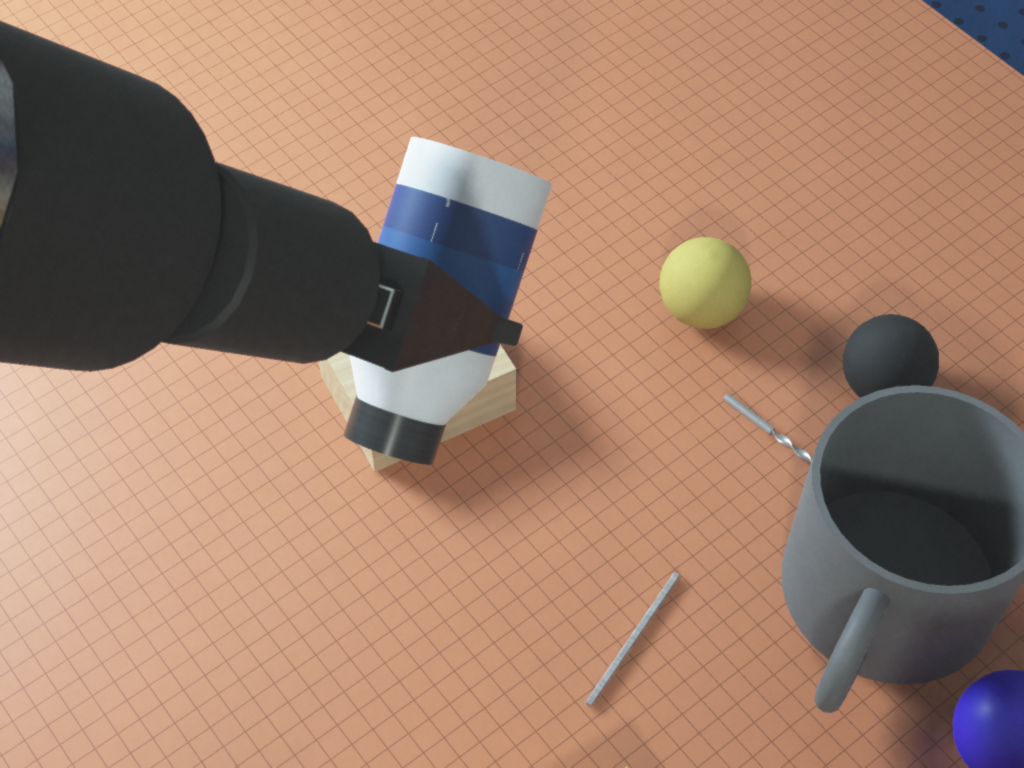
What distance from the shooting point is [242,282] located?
0.328m

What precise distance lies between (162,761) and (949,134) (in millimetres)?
465

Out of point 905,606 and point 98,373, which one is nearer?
point 905,606

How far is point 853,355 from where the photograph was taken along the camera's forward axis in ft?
2.131

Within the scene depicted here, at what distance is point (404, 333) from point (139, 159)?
0.316 feet

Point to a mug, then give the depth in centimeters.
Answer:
(915,521), 63.3 centimeters

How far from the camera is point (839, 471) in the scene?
24.25 inches

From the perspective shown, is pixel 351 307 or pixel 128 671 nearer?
pixel 351 307

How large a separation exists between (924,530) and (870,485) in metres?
0.028

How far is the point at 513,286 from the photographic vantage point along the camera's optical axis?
0.483m

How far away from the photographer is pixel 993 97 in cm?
77.1

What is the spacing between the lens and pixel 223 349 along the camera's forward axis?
34.9 cm

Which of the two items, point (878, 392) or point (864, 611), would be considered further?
point (878, 392)

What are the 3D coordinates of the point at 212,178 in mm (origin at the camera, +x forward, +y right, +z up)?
(326, -62, 43)

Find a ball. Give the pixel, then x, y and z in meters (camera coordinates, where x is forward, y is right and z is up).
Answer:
(705, 283), at (0.662, 0.082, 0.042)

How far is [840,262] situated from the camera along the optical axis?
0.713 m

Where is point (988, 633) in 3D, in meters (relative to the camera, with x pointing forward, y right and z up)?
(0.584, 0.178, -0.093)

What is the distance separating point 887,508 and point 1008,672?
94 millimetres

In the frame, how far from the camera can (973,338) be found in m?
0.689
